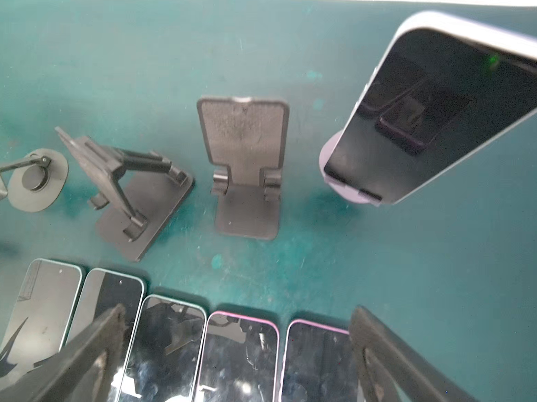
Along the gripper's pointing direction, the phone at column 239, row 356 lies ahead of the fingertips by 0.069 m.
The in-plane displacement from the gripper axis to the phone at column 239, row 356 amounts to 0.004 m to the right and 0.148 m down.
